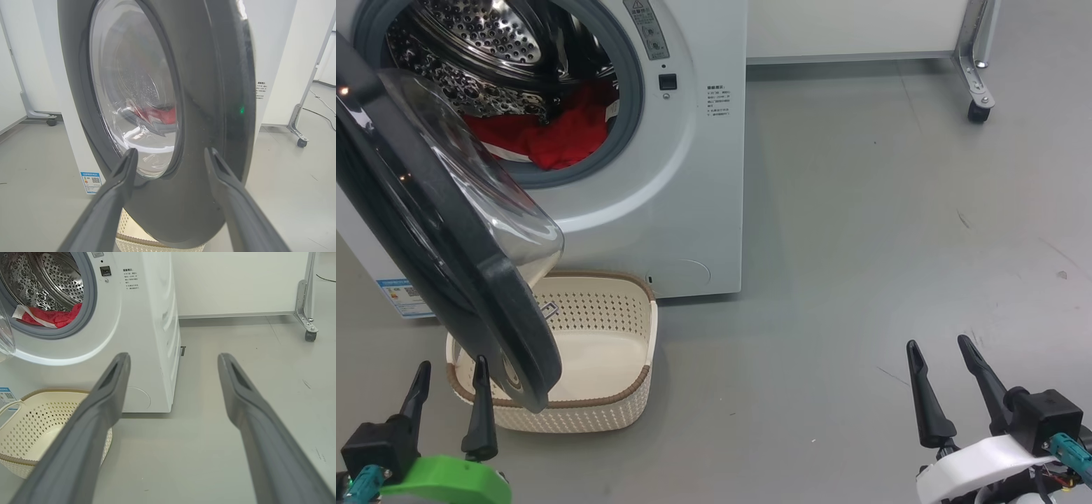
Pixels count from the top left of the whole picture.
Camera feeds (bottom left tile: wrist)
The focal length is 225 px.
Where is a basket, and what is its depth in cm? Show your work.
Pixel: (24, 430)
Endpoints: (0, 461), (52, 390)
Apparent span = sqrt((52 - 0)^2 + (461 - 390)^2) = 88 px
True span ≈ 23.1 cm
Distance from the camera = focal length * true span / apparent span = 225 * 23.1 / 88 = 59.1 cm
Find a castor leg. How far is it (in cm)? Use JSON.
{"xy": [310, 335], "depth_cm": 92.7}
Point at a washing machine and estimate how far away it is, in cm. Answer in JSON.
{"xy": [147, 293], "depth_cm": 48.8}
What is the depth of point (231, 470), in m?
0.54
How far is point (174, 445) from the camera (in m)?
0.61
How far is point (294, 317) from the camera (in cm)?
113.4
